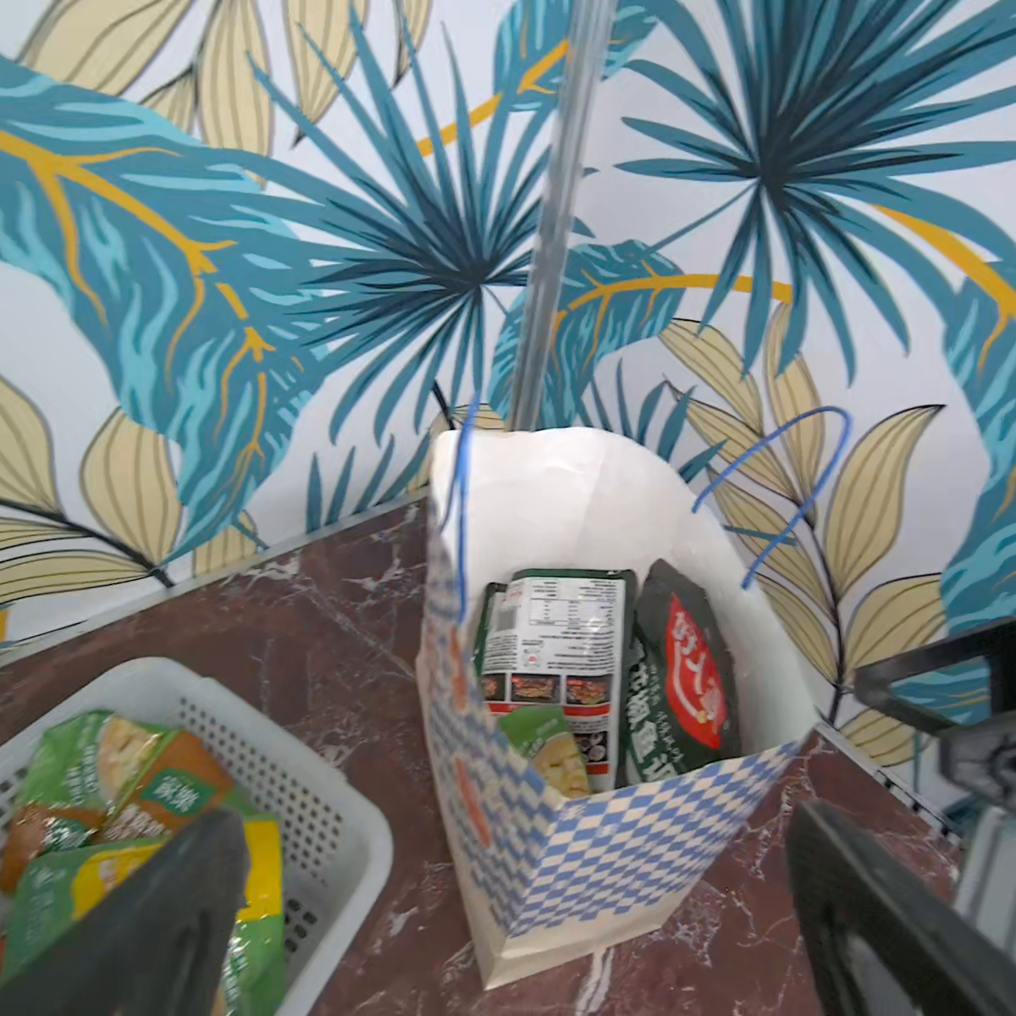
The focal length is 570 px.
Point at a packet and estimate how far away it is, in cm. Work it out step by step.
Position in the image: (94, 753)
Opposite edges: (27, 773), (101, 825)
Apparent size = √((101 − 27)² + (825 − 773)²) = 90 px
True size ≈ 5.9 cm
Depth = focal length × true size ÷ apparent size = 570 × 5.9 ÷ 90 = 37.4 cm
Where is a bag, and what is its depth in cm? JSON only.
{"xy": [574, 873], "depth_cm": 31.0}
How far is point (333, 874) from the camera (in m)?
0.419
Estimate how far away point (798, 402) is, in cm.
61.4
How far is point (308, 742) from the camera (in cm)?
53.3
